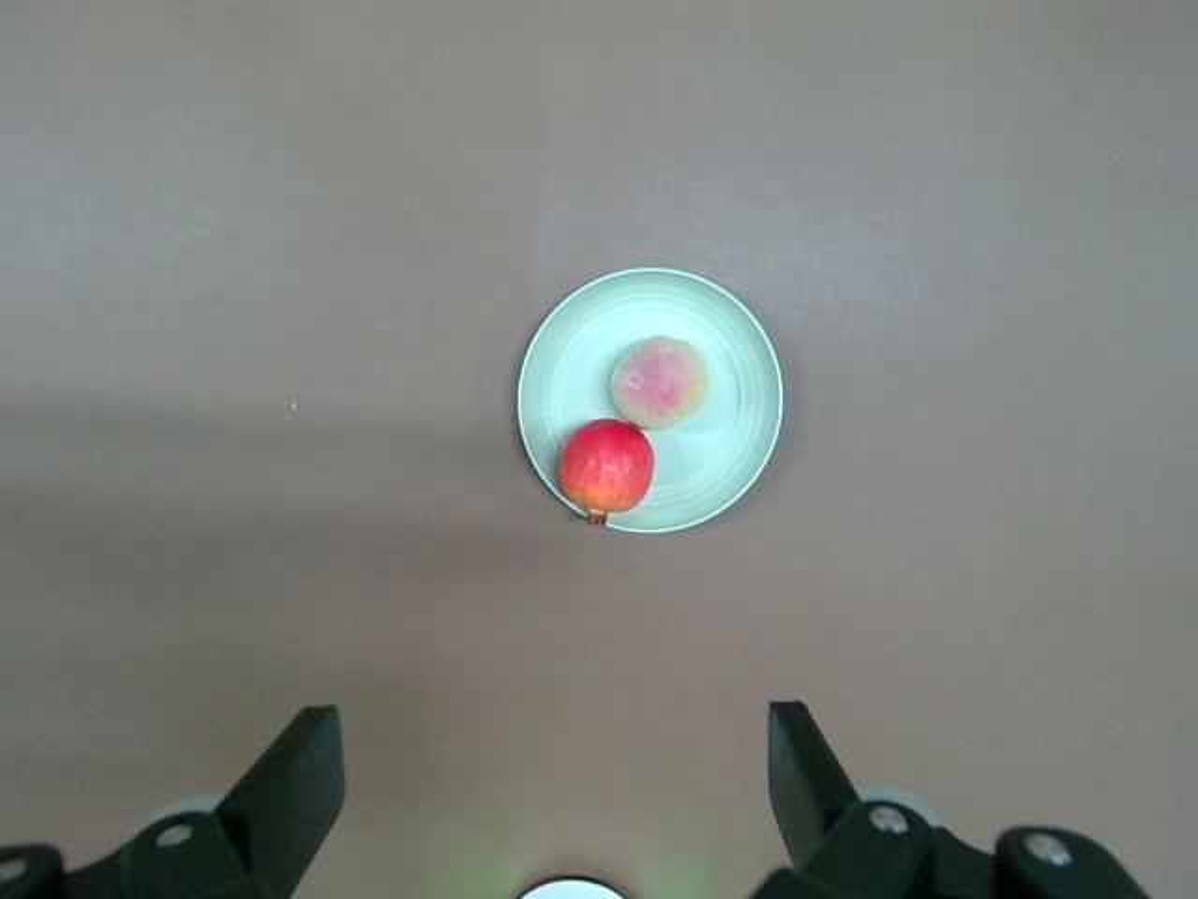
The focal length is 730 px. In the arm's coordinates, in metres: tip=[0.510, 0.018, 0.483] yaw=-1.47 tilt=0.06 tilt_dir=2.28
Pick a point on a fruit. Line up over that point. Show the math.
Fruit: pixel (605, 472)
Going straight down, the gripper lands at: (609, 450)
Gap right in the picture ~ -0.003 m
Gap up in the picture ~ -0.017 m
Picture right, in the arm's axes = (cos(yaw), sin(yaw)) = (cos(-1.47), sin(-1.47)) = (0.101, -0.995)
Picture up, in the arm's axes = (-sin(yaw), cos(yaw)) = (0.995, 0.101)
Move = gap right * picture right + gap up * picture up = -0.003 * (0.101, -0.995) + (-0.017) * (0.995, 0.101) = (-0.017, 0.001) m
Target = tip + move = (0.510, 0.018) + (-0.017, 0.001) = (0.493, 0.019) m
Distance to move = sqrt((-0.017)**2 + 0.001**2) = 0.017 m
Lined up already (within 0.02 m)? 0.017 < 0.02, so yes
